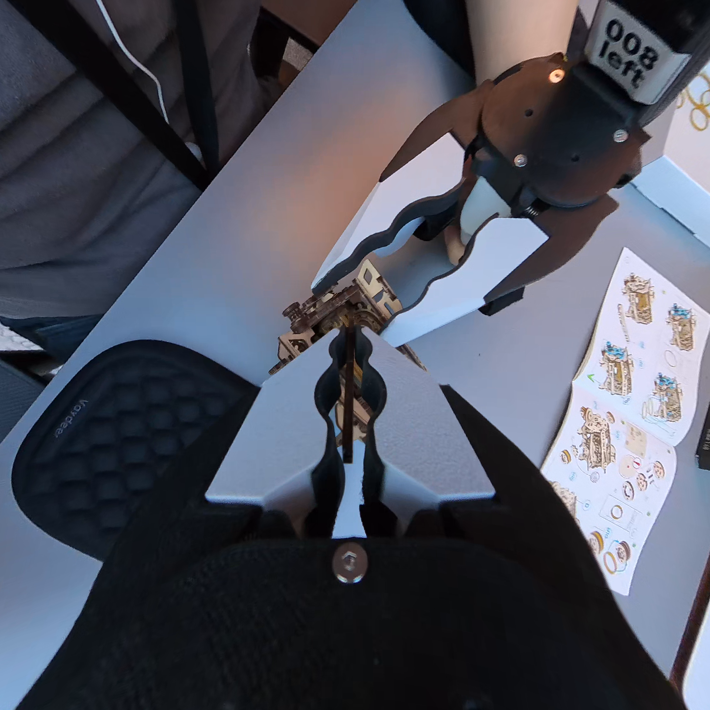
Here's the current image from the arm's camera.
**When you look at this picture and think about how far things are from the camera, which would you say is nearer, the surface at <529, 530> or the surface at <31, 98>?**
the surface at <529, 530>

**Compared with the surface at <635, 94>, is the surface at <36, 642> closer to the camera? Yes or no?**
no

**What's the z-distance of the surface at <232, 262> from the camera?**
about 21.3 cm

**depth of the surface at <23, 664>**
about 17.3 cm

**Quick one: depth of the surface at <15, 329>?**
about 31.3 cm

